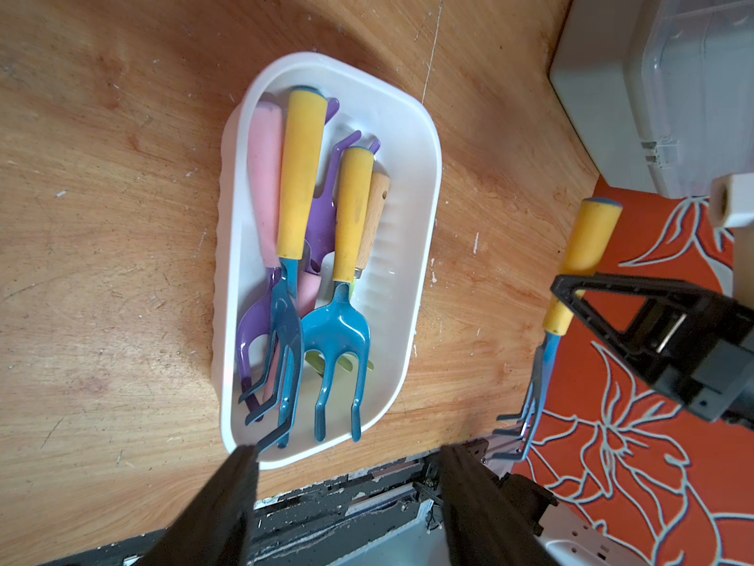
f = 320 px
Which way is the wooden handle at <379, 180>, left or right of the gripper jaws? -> right
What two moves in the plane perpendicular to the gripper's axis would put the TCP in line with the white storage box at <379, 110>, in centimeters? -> right: 2.6cm, up: 8.4cm
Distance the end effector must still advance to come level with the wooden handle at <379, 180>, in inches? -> 8.5in
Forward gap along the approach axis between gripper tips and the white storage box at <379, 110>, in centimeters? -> 19.5cm
